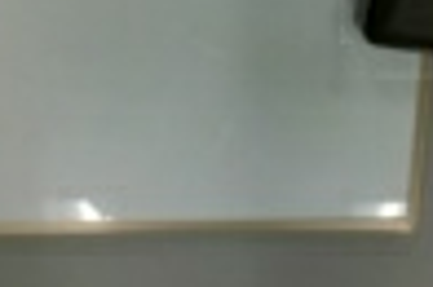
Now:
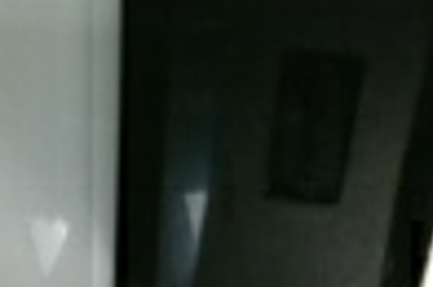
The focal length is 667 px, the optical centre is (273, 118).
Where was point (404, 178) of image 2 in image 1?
out of view
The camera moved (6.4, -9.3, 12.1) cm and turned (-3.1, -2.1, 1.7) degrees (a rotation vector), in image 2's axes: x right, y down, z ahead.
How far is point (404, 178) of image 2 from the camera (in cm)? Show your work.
Same point in image 1: out of view, so can't triangulate
Depth by eye ≈ 8.6 cm
